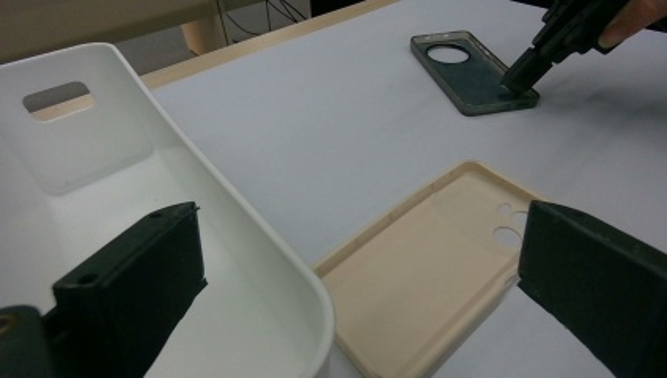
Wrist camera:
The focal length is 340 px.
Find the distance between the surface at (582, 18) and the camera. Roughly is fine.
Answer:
27 cm.
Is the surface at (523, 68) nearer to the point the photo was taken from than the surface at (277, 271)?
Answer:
No.
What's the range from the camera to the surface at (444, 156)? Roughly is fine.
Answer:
29 cm.
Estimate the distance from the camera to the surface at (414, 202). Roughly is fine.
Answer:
25 cm.
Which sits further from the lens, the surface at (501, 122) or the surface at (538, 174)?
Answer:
The surface at (501, 122).
